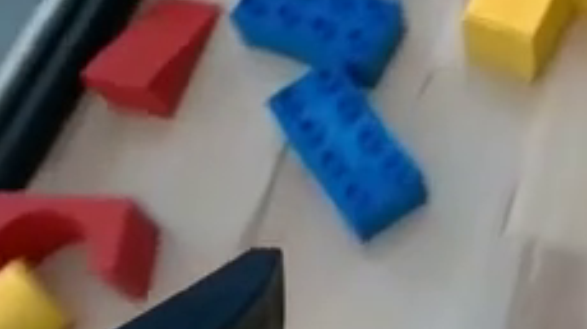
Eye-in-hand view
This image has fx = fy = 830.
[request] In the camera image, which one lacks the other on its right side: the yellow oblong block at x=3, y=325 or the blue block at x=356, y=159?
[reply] the blue block
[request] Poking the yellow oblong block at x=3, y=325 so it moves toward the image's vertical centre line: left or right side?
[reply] left
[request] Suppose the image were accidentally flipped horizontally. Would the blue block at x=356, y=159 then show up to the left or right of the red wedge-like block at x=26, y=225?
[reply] left
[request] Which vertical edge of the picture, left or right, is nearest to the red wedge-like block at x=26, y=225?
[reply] left
